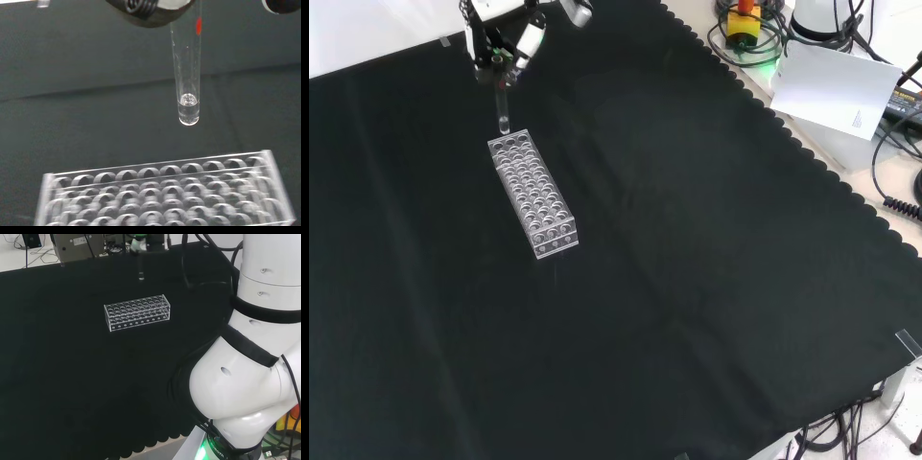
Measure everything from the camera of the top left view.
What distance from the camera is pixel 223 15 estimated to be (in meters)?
0.625

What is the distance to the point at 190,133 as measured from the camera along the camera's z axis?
43.4 cm

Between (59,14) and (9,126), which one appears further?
(59,14)

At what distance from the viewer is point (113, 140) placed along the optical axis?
0.434 m

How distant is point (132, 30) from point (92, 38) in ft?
0.282

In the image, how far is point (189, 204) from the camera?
35.6 centimetres

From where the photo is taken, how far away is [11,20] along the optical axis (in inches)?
26.12

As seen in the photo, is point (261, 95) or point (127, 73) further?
point (127, 73)

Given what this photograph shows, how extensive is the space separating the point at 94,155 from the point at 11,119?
162mm

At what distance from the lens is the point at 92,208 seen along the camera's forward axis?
355mm

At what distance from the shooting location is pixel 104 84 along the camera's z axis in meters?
0.512

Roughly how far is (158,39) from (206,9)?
0.149 m

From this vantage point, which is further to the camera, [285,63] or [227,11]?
[227,11]

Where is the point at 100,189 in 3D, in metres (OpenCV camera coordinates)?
(-0.065, 0.097, 0.366)

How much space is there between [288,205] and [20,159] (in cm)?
36.9

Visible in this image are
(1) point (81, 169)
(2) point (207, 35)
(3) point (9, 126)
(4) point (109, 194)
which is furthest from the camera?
(2) point (207, 35)

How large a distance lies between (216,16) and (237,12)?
49 mm

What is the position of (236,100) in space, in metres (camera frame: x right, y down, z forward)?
(0.139, -0.021, 0.471)

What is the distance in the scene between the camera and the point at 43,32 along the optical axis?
62.6 cm

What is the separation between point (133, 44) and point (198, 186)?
1.079 feet

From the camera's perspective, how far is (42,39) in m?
0.609

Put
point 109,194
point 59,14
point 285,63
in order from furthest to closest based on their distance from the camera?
point 59,14, point 285,63, point 109,194

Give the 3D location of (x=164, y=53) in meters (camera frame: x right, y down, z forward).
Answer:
(0.024, -0.117, 0.558)
